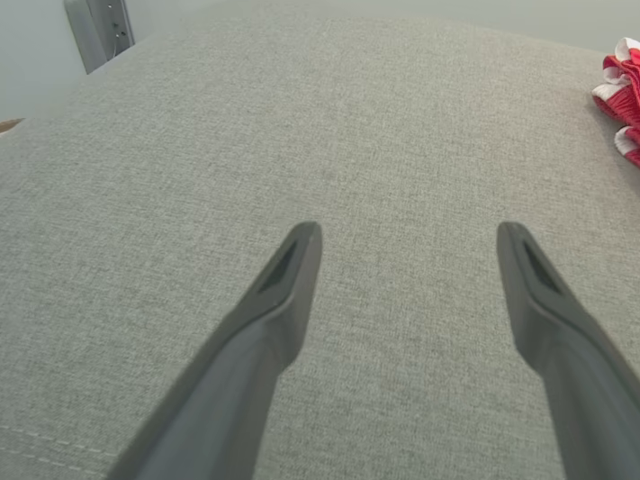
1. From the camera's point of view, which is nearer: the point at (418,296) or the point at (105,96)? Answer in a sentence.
It looks like the point at (418,296) is nearer.
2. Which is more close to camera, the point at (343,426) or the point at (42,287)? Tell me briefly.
The point at (343,426), by the look of it.
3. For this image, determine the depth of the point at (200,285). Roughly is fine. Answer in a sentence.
It's 209 millimetres away.
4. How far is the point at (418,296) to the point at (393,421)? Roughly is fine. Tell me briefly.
Looks like 55 millimetres.
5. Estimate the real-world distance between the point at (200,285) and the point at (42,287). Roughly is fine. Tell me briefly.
67 millimetres or so.
